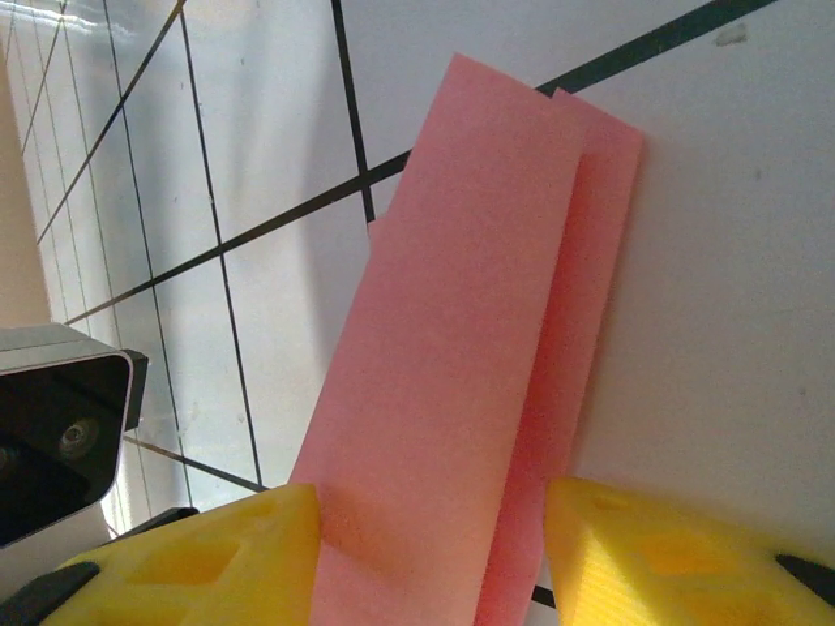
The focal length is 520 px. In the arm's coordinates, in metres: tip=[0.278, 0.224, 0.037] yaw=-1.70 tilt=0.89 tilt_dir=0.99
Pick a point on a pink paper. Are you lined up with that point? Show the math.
Pink paper: pixel (407, 450)
Spot straight below the gripper: (428, 508)
Error right in the picture ≈ 0.002 m
Error up in the picture ≈ 0.013 m
Picture right, in the arm's axes = (cos(yaw), sin(yaw)) = (cos(-1.70), sin(-1.70)) = (-0.129, -0.992)
Picture up, in the arm's axes = (-sin(yaw), cos(yaw)) = (0.992, -0.129)
Move = error right × picture right + error up × picture up = 0.002 × (-0.129, -0.992) + 0.013 × (0.992, -0.129) = (0.013, -0.004) m
New position = tip + move = (0.278, 0.224) + (0.013, -0.004) = (0.291, 0.220) m
Length of the move = √(0.013² + (-0.004)²) = 0.014 m
Lined up (within 0.02 m)? 0.014 < 0.02, so yes
